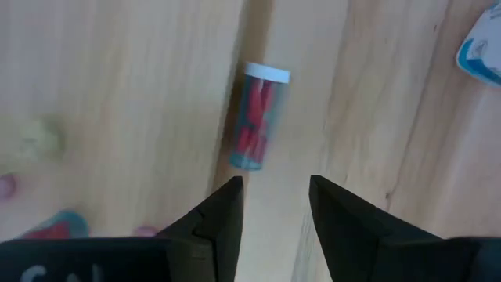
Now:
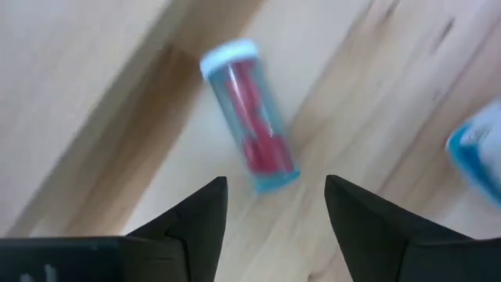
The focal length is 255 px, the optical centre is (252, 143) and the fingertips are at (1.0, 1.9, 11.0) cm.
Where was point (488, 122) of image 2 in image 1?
[484, 37]
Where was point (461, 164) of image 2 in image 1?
[473, 72]
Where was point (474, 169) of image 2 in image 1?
[483, 74]
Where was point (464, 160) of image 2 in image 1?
[473, 69]
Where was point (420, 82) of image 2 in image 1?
[420, 22]
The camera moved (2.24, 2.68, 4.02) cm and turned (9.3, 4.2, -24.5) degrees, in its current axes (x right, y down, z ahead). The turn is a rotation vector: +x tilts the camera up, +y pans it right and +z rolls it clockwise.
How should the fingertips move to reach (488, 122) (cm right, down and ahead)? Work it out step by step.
In image 1: (484, 37)
Lens distortion: small
Corrected for the turn = (484, 37) rotated by (-9.3, -4.2, 24.5) degrees = (460, 178)
Disparity in y = 178 - 122 = 56 px
Pixels from centre = 178 - 143 = 35 px
Depth = (focal length · move down - pixels from centre · move ahead) / disparity = (255 · 2.68 - 35 · 4.02) / 56 = (683.4 - 140.7) / 56 = 542.7 / 56 = 9.7 cm
Right of the camera = (x - centre x) · depth / focal length = (488 - 252) · 9.7 / 255 = 9.0 cm
Down from the camera = (y - centre y) · depth / focal length = (122 - 143) · 9.7 / 255 = -0.8 cm
Offset = (right, down, depth) - fingertips = (9.0, -0.8, 9.7) - (1.0, 1.9, 11.0) = (8.0, -2.7, -1.3) cm
Between the fingers? no
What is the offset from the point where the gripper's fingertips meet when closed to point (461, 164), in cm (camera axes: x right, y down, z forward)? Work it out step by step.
In image 1: (473, 72)
Lens distortion: small
Corrected for the turn = (473, 72) rotated by (-9.3, -4.2, 24.5) degrees = (443, 204)
Disparity in y = 204 - 164 = 40 px
Pixels from centre = 204 - 143 = 61 px
Depth = (focal length · move down - pixels from centre · move ahead) / disparity = (255 · 2.68 - 61 · 4.02) / 40 = (683.4 - 245.22) / 40 = 438.18 / 40 = 11.0 cm
Right of the camera ≈ 9.2 cm
Down from the camera ≈ 0.9 cm
Offset = (right, down, depth) - fingertips = (9.2, 0.9, 11.0) - (1.0, 1.9, 11.0) = (8.2, -1.0, 0.0) cm
Between the fingers? no
